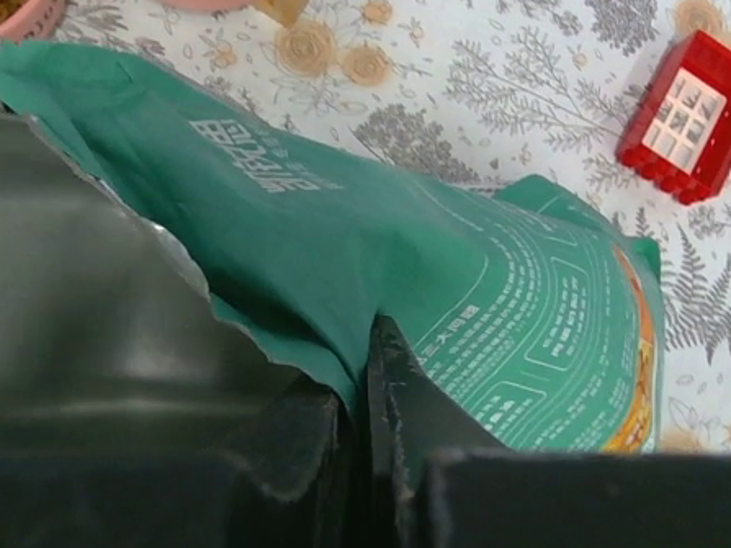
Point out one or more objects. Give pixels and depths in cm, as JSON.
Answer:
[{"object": "teal pet food bag", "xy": [422, 270], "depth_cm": 16.1}]

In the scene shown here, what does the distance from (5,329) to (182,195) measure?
2.71 inches

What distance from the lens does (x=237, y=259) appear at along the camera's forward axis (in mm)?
126

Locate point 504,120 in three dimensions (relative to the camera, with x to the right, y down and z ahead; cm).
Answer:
(9.3, -10.4, 47.1)

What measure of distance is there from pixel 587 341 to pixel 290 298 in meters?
0.091

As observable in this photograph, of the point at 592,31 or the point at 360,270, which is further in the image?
the point at 592,31

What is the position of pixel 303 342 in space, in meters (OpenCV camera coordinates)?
(-0.010, 0.011, 0.118)

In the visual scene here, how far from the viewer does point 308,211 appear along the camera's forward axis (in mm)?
142

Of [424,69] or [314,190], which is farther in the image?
[424,69]

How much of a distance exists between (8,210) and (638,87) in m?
0.443

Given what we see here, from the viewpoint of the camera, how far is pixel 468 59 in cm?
47.1

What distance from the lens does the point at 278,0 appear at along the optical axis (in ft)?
1.387

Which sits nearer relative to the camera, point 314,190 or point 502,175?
point 314,190

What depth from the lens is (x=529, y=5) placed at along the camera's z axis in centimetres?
48.3

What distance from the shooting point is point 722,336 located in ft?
1.583

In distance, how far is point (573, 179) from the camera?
47.5 cm

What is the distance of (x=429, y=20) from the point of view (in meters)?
0.470

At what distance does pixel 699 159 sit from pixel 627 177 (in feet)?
0.184
